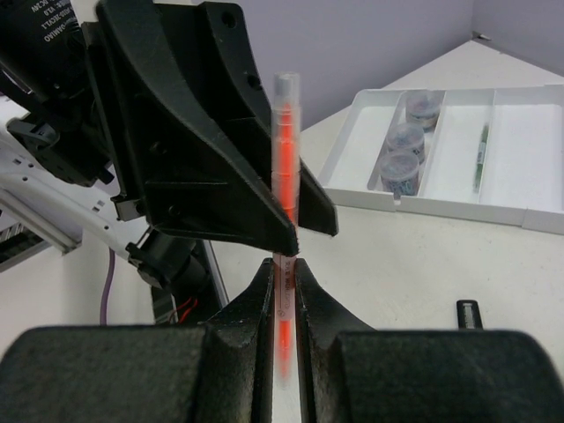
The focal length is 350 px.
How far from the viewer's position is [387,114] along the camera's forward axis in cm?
69.4

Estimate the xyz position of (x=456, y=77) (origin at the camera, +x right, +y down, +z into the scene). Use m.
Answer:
(0.343, -0.286, 0.701)

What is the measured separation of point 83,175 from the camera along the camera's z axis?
26.4 cm

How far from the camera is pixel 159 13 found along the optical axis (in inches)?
5.38

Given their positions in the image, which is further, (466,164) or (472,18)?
(472,18)

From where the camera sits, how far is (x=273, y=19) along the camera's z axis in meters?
0.629

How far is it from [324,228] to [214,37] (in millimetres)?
98

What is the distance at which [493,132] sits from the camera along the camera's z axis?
1.889ft

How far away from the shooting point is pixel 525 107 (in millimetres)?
588

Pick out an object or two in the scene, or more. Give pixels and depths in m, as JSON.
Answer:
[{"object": "green pen", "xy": [481, 145], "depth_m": 0.564}]

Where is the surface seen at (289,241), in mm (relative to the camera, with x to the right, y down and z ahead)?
(0, 8, 122)

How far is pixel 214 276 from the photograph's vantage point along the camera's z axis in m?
0.570

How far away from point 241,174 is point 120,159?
69 mm

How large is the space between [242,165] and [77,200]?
1.289 ft

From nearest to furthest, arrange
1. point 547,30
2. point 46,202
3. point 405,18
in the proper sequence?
point 46,202 < point 547,30 < point 405,18

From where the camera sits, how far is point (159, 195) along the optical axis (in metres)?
0.156

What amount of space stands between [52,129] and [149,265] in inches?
9.75

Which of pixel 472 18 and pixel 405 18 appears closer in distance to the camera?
pixel 405 18
